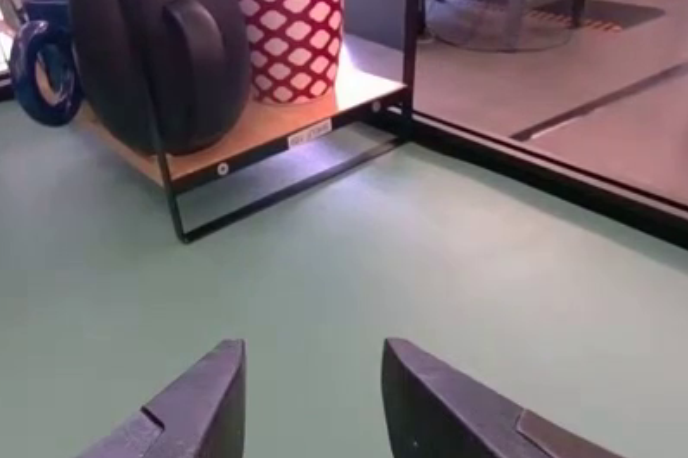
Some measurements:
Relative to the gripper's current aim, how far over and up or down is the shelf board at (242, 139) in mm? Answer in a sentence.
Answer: Shift 31mm to the left and 13mm up.
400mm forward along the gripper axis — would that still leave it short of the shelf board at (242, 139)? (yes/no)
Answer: no
